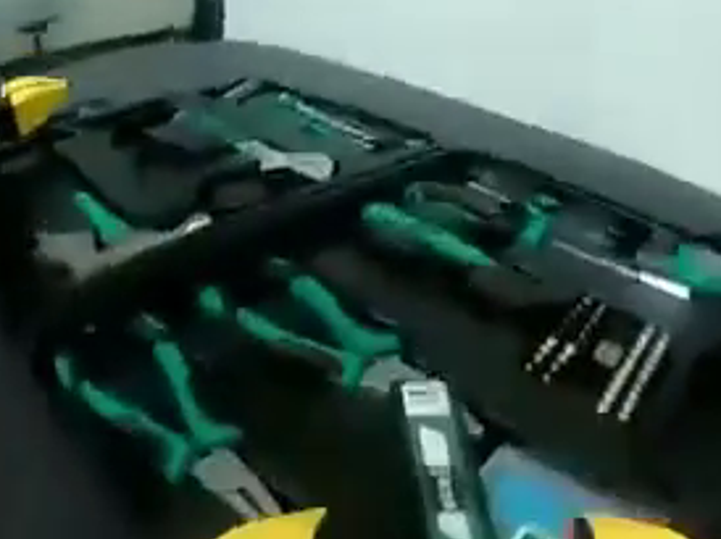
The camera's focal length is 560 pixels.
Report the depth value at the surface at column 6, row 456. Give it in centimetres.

17.9

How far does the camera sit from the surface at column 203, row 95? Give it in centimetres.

55.1

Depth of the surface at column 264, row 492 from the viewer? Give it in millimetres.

181

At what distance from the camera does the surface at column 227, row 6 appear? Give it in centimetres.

105.0

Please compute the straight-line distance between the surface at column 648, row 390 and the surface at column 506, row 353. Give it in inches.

2.7

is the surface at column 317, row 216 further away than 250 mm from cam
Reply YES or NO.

YES

